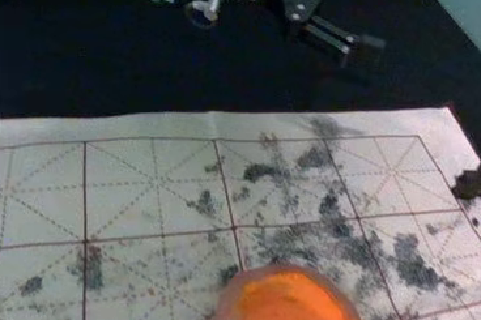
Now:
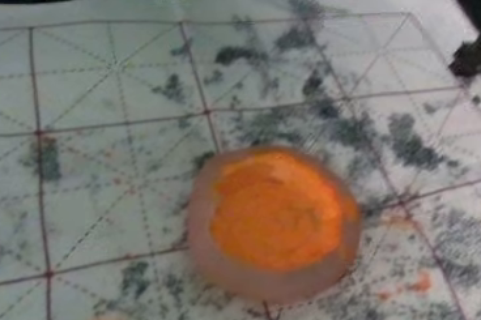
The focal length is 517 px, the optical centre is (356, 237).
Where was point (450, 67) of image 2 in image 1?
[452, 190]
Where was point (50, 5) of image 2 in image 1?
[103, 120]
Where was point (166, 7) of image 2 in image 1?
[203, 124]
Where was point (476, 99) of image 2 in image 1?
[474, 222]
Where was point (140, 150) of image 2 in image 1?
[173, 262]
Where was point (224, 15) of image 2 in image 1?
[253, 133]
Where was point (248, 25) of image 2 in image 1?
[274, 144]
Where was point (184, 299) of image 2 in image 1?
out of view
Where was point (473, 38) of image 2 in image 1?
[475, 166]
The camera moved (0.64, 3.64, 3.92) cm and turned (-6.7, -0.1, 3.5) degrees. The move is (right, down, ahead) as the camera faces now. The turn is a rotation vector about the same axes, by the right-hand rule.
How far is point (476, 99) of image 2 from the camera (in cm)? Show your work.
In image 1: (474, 222)
Lens distortion: small
Corrected for the turn = (474, 222) rotated by (6.7, 0.1, -3.5) degrees = (473, 154)
Disparity in y = 154 - 99 = 55 px
Pixels from centre = 154 - 237 = -83 px
Depth = (focal length * move down - pixels from centre * move ahead) / disparity = (517 * 3.64 - (-83) * 3.92) / 55 = (1881.88 - (-325.36)) / 55 = 2207.24 / 55 = 40.1 cm
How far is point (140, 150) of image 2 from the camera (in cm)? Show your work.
In image 1: (173, 262)
Lens distortion: small
Corrected for the turn = (173, 262) rotated by (6.7, 0.1, -3.5) degrees = (174, 213)
Disparity in y = 213 - 150 = 63 px
Pixels from centre = 213 - 237 = -24 px
Depth = (focal length * move down - pixels from centre * move ahead) / disparity = (517 * 3.64 - (-24) * 3.92) / 63 = (1881.88 - (-94.08)) / 63 = 1975.96 / 63 = 31.4 cm
